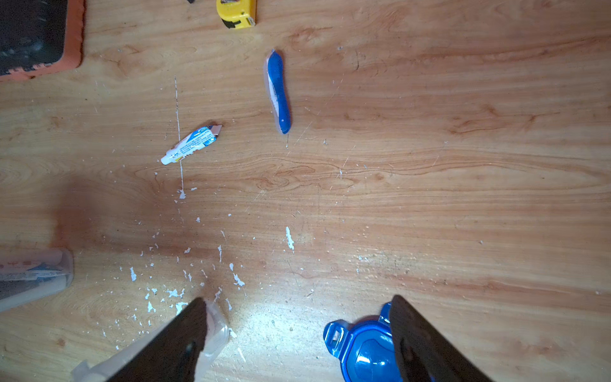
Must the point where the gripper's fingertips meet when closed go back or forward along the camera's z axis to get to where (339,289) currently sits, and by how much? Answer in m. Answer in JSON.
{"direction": "forward", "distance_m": 0.172}

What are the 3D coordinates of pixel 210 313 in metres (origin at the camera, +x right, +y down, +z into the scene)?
(-0.120, 0.162, 0.291)

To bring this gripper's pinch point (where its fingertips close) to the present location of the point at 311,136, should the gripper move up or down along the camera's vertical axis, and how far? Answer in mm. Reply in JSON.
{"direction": "up", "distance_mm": 110}

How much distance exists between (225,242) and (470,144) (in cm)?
32.5

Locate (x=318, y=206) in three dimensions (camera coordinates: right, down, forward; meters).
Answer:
(0.024, 0.024, 0.273)

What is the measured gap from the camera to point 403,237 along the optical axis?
25.8 cm

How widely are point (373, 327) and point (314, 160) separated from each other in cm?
20.1

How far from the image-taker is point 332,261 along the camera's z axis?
269 mm

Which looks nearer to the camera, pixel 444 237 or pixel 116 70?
pixel 444 237

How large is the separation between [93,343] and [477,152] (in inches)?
22.59

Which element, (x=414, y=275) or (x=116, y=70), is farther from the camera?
(x=116, y=70)

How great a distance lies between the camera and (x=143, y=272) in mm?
306

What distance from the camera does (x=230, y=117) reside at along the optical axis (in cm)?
29.3

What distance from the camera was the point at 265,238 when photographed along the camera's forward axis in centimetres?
28.2

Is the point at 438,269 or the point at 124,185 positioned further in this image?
the point at 124,185

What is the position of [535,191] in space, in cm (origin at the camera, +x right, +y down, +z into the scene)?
(26.5, 0.5, 24.0)

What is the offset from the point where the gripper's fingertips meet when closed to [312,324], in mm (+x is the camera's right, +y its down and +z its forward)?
(17, 113, 176)

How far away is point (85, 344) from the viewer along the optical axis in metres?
0.318

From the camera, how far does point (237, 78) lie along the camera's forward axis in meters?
0.292

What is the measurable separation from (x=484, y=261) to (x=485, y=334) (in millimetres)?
77

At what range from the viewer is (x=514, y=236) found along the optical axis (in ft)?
0.793

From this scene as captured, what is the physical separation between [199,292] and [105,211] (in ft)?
0.601

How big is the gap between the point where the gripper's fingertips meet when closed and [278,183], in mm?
196

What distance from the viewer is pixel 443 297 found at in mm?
250

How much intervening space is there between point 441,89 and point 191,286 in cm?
40.0
